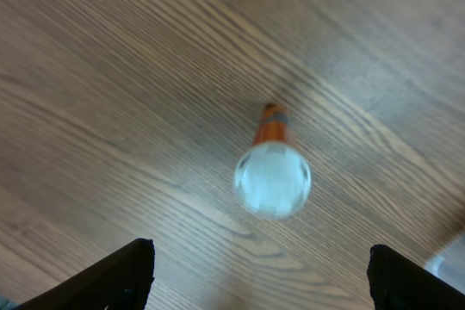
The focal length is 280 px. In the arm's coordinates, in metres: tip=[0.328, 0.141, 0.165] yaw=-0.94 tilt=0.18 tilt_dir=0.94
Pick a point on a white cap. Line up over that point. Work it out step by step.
White cap: pixel (273, 172)
Going straight down, the gripper lands at: (263, 211)
Error right in the image ≈ 0.004 m
Error up in the image ≈ 0.018 m
Image right, in the arm's axes = (cos(yaw), sin(yaw)) = (cos(-0.94), sin(-0.94)) = (0.590, -0.808)
Image up, in the arm's axes = (-sin(yaw), cos(yaw)) = (0.808, 0.590)
Move = error right × image right + error up × image up = 0.004 × (0.590, -0.808) + 0.018 × (0.808, 0.590) = (0.017, 0.007) m
New position = tip + move = (0.328, 0.141) + (0.017, 0.007) = (0.345, 0.148) m
Length of the move = √(0.017² + 0.007²) = 0.018 m
Already lined up (within 0.02 m)? 0.018 < 0.02, so yes
